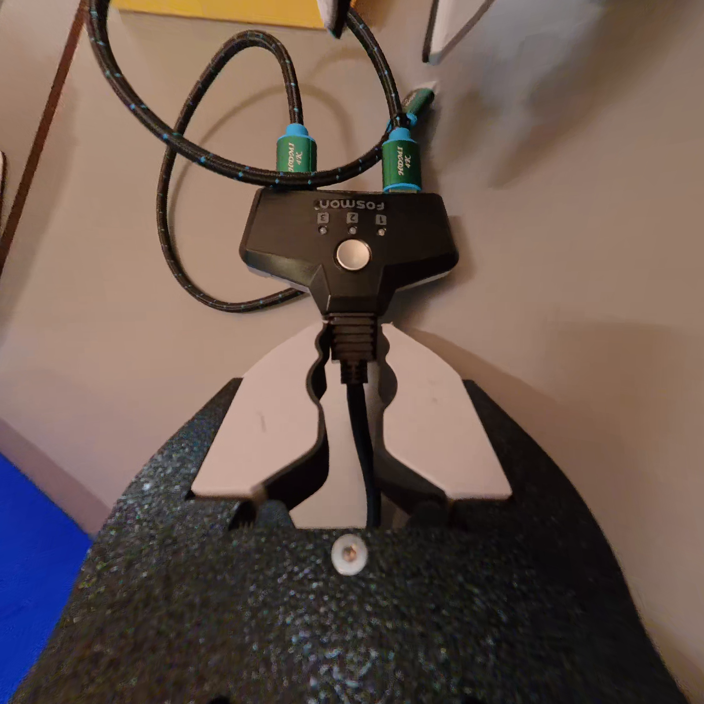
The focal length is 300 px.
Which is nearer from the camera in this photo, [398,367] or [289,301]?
[398,367]

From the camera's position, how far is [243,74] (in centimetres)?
22.8

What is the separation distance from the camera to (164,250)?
0.22 meters

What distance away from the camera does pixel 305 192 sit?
137mm

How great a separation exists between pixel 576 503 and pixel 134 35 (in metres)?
0.46

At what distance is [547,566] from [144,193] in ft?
1.09

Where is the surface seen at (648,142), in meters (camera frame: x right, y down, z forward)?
(0.144, -0.102, 0.143)

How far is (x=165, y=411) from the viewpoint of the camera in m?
0.21

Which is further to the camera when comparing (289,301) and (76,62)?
(76,62)

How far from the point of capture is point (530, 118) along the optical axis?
161mm

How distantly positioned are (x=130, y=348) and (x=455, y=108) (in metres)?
0.28

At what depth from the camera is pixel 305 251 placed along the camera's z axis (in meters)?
0.13

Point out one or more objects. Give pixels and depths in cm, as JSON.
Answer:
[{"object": "grey desk", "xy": [572, 247], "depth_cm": 14.8}, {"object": "switch", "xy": [349, 244], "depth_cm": 13.1}]

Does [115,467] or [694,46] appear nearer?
[694,46]

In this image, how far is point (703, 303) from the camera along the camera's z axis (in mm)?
130

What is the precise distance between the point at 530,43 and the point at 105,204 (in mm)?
333

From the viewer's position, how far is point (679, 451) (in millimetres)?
127

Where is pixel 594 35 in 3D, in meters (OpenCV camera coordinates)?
(0.128, -0.167, 0.156)
